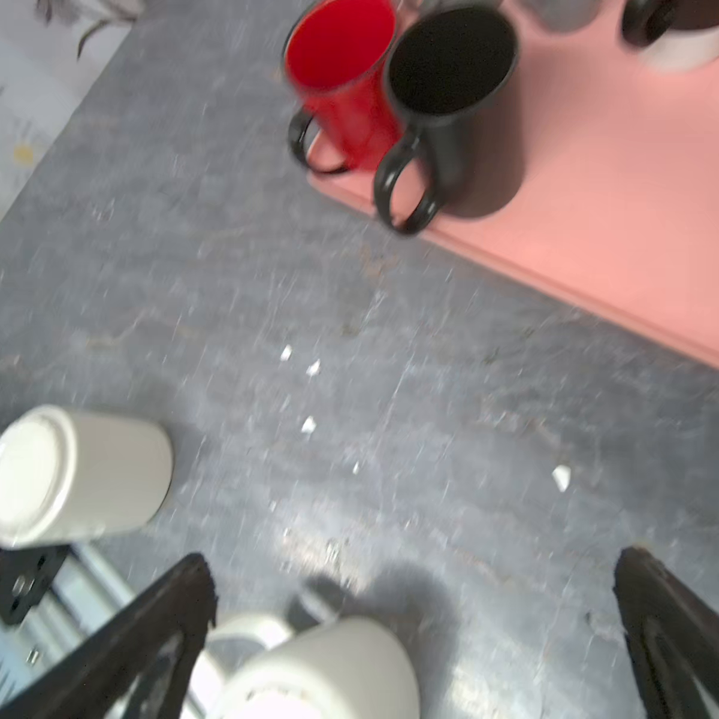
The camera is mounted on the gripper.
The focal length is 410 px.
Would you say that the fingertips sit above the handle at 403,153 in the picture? No.
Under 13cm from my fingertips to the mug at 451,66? No.
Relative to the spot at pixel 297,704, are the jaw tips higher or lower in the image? Higher.
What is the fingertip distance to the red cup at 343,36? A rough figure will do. 35cm.
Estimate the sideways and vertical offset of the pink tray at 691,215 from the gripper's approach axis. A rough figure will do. 18cm right; 4cm up.
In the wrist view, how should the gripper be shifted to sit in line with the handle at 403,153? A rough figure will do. 0cm left; 7cm up.
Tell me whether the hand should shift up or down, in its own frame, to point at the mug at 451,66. Up.
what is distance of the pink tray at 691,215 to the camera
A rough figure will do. 26cm.
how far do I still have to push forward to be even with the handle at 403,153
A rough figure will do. 21cm.
